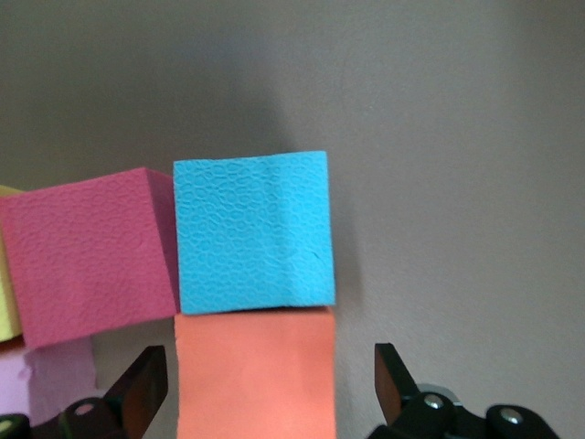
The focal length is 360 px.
**from the fingertips, is the pink block located at (92, 242) under 4 cm away**
No

**What is the current distance between the fingertips and the orange block located at (257, 380) (cm)?**
3 cm, roughly.

